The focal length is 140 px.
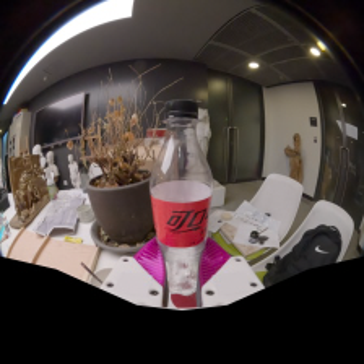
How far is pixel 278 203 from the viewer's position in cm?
86.2

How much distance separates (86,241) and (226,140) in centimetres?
311.3

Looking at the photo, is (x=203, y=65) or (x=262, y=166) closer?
(x=203, y=65)

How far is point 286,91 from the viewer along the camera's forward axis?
6.901ft

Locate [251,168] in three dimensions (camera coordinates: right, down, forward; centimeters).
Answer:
(175.6, -33.7, 335.9)

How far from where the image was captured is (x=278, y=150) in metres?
2.912

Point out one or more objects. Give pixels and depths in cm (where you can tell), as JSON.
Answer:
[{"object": "dry brown plant", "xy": [118, 182], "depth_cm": 36.7}, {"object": "white chair", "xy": [277, 203], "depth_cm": 87.9}, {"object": "clear plastic bottle", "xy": [181, 187]}, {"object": "pale table", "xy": [65, 252]}]

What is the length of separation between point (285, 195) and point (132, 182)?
3.196 ft

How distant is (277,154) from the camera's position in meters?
2.991

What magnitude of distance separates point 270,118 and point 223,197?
268.0 centimetres

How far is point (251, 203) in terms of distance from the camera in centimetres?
108.0

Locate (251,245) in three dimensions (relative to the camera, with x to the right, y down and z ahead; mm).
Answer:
(393, 374, 687)

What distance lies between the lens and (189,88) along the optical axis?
7.500 ft

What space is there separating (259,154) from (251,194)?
133.0 centimetres

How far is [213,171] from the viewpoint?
312.0 cm

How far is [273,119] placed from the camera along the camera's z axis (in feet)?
9.323

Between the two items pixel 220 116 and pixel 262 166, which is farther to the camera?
pixel 262 166

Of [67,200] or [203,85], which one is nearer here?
[67,200]
